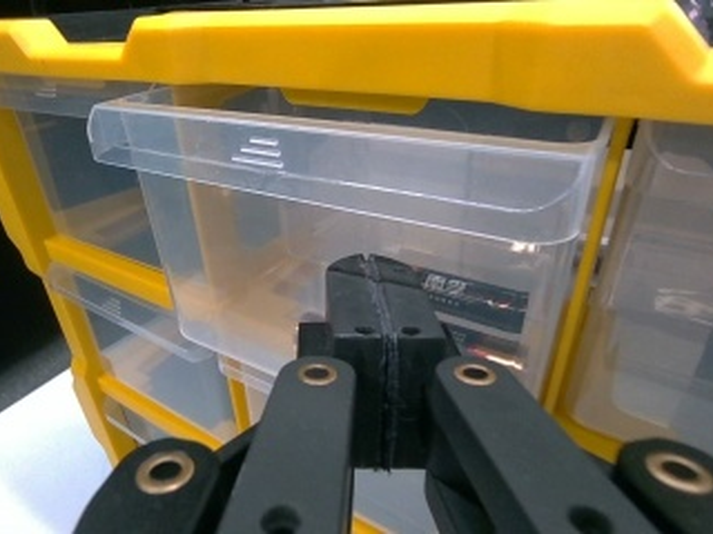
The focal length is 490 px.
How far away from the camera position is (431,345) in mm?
83

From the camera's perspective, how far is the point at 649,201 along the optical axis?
9.5 centimetres

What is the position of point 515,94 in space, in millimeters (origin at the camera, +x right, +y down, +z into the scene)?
(29, -31, 90)

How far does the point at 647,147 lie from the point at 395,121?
53mm

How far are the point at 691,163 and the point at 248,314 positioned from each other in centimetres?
13.2

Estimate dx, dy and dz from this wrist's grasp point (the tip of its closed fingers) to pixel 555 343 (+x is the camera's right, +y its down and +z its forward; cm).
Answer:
(4.6, 1.2, 0.4)

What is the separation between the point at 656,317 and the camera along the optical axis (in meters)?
0.11

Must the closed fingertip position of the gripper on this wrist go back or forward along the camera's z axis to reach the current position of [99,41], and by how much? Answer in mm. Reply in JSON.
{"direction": "forward", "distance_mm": 61}

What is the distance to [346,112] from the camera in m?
0.12

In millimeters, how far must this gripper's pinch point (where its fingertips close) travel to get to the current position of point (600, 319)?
55

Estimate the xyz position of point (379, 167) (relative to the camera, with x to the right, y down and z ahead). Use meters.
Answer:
(0.004, -0.017, 0.082)

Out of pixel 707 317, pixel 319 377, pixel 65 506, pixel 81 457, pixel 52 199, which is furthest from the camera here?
pixel 81 457

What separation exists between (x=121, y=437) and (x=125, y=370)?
0.07 meters

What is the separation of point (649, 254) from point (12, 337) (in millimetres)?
1510

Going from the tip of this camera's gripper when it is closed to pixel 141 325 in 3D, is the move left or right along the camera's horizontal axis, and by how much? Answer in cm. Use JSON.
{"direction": "left", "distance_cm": 9.8}

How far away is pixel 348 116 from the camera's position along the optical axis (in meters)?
0.12

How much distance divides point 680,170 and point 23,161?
0.25 m

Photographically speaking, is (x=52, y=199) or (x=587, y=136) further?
(x=52, y=199)

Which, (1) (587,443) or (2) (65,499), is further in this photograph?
(2) (65,499)

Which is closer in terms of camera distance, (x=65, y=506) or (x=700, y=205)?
(x=700, y=205)

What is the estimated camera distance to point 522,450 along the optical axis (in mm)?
59

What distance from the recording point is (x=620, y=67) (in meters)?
0.08

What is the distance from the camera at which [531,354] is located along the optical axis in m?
0.10

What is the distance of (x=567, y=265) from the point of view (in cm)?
10.9

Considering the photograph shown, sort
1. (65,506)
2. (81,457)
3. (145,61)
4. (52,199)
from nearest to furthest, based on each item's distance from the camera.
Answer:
1. (145,61)
2. (52,199)
3. (65,506)
4. (81,457)

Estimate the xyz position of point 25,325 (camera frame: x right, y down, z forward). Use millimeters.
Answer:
(-903, 161, 1255)
